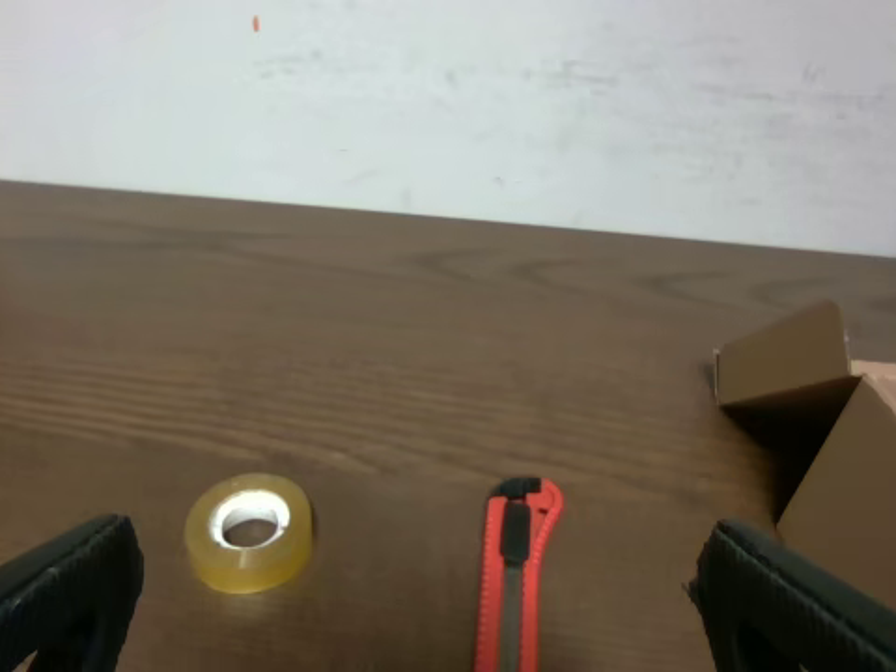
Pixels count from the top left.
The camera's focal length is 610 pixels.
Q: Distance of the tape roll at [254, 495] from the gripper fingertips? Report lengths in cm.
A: Approximately 21.3 centimetres.
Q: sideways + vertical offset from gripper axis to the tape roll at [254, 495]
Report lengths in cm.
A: Left 7.7 centimetres, down 12.4 centimetres.
